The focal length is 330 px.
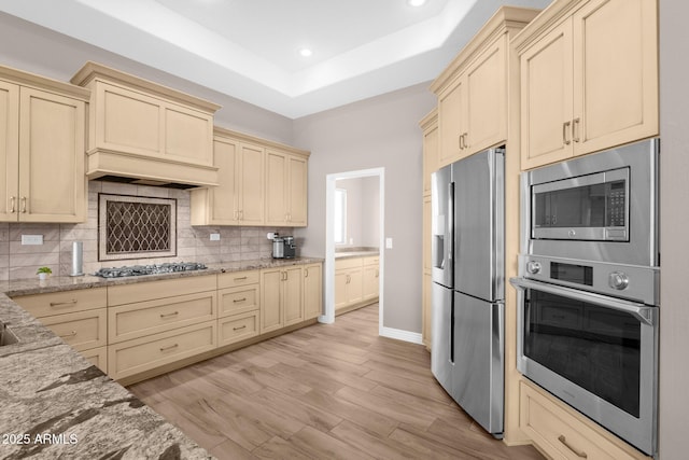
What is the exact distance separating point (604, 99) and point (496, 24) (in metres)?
0.88

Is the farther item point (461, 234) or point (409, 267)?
point (409, 267)

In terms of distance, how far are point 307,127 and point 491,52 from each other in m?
3.19

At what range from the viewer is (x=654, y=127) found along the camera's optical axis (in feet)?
4.15

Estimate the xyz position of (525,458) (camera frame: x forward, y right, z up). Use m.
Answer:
(1.87, 1.02, -1.29)

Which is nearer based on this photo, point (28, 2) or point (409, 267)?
point (28, 2)

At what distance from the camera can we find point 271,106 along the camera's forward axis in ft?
14.8

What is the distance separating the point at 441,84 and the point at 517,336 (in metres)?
2.00

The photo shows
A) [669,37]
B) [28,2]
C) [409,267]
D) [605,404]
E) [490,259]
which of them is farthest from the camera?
[409,267]

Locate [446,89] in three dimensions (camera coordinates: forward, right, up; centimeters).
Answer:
(268, 82, 113)

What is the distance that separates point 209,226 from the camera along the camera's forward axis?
12.9 feet

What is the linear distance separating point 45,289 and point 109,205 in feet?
3.54

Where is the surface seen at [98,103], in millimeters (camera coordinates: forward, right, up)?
(2646, -1966, 1007)

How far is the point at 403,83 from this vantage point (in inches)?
149

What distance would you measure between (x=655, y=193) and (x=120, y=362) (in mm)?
3492

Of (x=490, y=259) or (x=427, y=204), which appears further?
(x=427, y=204)

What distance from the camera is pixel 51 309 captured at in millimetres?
2301

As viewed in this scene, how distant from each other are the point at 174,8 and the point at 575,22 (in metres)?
3.11

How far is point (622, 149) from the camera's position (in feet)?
4.48

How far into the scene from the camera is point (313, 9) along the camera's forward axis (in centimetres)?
299

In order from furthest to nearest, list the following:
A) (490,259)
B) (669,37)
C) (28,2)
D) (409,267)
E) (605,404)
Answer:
(409,267)
(28,2)
(490,259)
(605,404)
(669,37)

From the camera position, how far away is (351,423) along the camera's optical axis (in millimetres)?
2211

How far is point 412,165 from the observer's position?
152 inches
